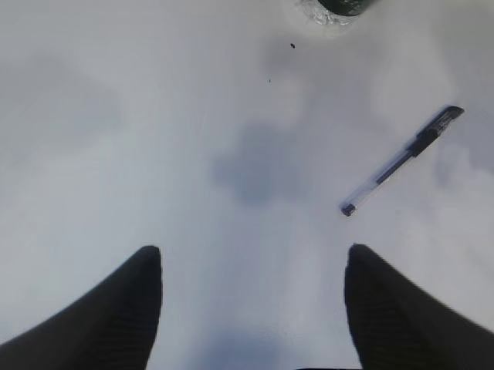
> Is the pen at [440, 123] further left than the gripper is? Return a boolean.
false
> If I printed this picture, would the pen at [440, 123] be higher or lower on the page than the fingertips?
In the picture, the pen at [440, 123] appears higher than the fingertips.
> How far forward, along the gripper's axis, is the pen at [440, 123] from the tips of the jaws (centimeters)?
Along the gripper's pointing direction, the pen at [440, 123] lies ahead of the fingertips by 23.7 cm.
